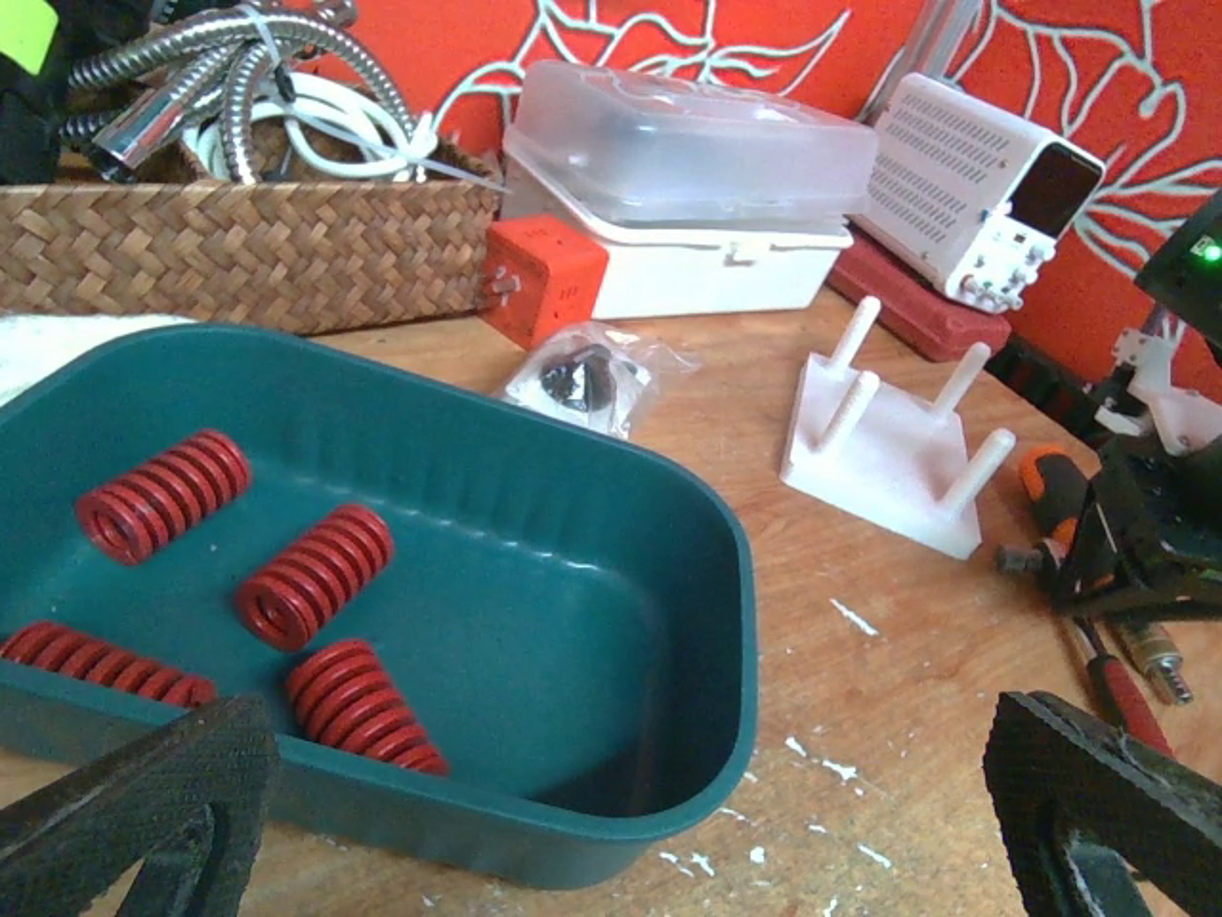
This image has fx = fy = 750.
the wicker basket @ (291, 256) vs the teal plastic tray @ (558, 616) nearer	The teal plastic tray.
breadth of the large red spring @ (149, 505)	2.8 centimetres.
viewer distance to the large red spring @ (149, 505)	26.0 centimetres.
